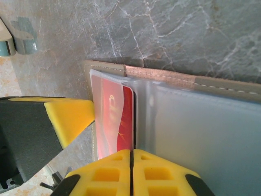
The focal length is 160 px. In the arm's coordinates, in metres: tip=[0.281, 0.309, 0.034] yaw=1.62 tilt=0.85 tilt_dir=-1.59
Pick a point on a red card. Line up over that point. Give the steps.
Red card: at (121, 118)
Spot straight below the gripper: (143, 150)
Offset right in the image ≈ -0.017 m
Offset up in the image ≈ 0.016 m
Image right, in the arm's axes = (cos(yaw), sin(yaw)) = (cos(1.62), sin(1.62)) = (-0.049, 0.999)
Image up, in the arm's axes = (-sin(yaw), cos(yaw)) = (-0.999, -0.049)
Move = offset right * image right + offset up * image up = -0.017 * (-0.049, 0.999) + 0.016 * (-0.999, -0.049) = (-0.015, -0.018) m
Goal = tip + move = (0.281, 0.309) + (-0.015, -0.018) = (0.266, 0.291) m
Distance to move = sqrt((-0.015)^2 + (-0.018)^2) = 0.023 m
Lined up before moving (within 0.02 m)? 0.023 >= 0.02, so no
